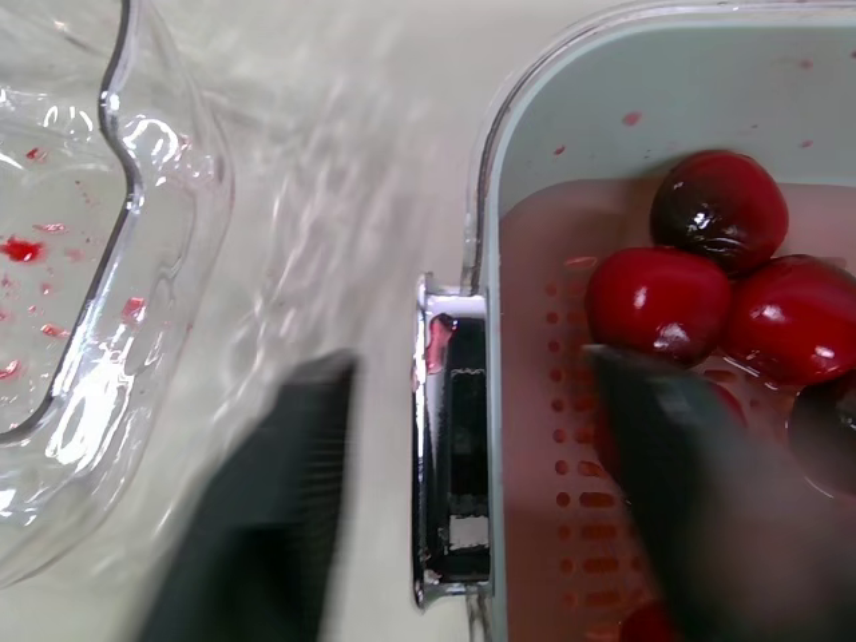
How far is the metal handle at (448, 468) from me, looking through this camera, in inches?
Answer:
The camera is 3.2 inches from the metal handle at (448, 468).
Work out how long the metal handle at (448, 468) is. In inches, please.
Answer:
1.9 inches or so.
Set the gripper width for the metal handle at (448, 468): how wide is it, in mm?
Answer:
Around 12 millimeters across.
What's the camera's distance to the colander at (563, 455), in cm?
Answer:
The colander at (563, 455) sits about 12.5 centimeters away.
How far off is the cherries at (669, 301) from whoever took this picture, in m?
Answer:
About 0.115 meters from the camera.
